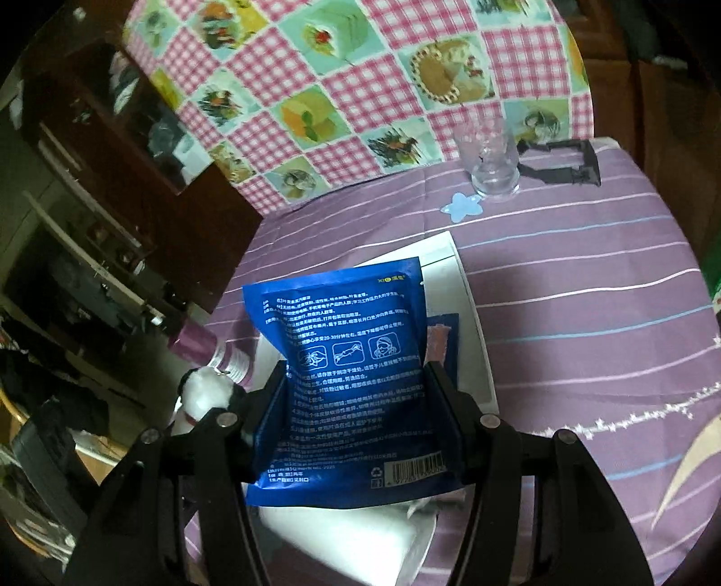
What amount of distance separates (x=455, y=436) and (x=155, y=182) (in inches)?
39.25

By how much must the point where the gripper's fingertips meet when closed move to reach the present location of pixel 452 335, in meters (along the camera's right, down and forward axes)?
(0.089, 0.000, 0.121)

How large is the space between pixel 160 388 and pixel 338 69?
101.04 inches

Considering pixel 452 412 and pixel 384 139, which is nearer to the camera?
pixel 452 412

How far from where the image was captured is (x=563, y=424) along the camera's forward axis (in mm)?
157

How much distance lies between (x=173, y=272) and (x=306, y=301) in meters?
1.425

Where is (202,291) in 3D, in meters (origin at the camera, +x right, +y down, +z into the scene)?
(-0.789, -0.028, 1.257)

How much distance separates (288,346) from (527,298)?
23.3 cm

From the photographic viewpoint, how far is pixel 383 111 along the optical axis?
36.6 cm

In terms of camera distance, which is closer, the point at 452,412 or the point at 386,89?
the point at 452,412

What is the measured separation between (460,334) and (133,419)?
8.601 feet

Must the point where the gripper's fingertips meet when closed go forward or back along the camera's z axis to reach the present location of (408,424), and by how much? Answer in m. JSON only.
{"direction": "back", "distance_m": 0.032}

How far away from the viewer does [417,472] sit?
0.084 meters

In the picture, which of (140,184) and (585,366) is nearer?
(585,366)

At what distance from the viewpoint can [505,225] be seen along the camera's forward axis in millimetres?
295

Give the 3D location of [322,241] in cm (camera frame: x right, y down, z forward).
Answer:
(-6.2, -10.0, 48.5)

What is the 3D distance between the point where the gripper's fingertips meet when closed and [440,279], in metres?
0.205

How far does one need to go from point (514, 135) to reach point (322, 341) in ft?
1.498

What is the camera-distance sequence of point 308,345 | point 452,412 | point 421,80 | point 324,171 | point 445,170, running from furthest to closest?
point 324,171, point 445,170, point 421,80, point 308,345, point 452,412

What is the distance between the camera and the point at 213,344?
34.3 cm

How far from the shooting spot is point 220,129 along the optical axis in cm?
43.3

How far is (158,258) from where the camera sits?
111.0cm

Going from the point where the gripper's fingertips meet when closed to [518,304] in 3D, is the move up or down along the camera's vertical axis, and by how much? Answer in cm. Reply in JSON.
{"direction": "up", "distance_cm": 3.0}

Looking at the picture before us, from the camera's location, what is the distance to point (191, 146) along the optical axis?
562 mm

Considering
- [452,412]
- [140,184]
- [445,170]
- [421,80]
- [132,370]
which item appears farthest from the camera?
[132,370]

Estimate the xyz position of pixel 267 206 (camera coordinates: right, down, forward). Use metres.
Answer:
(-0.223, -0.226, 0.637)

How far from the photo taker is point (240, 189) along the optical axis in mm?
591
